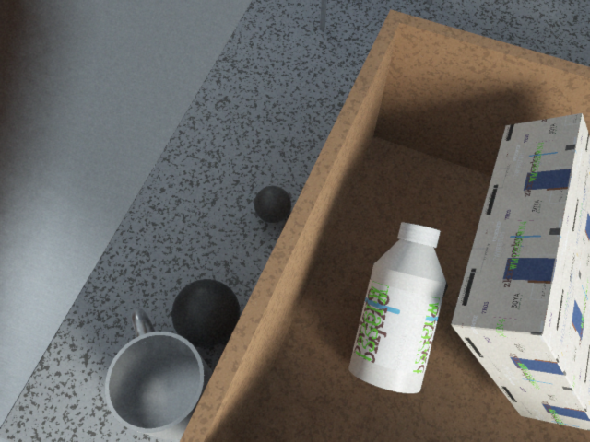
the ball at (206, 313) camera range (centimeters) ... 43.8
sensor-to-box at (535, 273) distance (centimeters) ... 33.3
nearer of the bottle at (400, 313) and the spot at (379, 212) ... bottle at (400, 313)
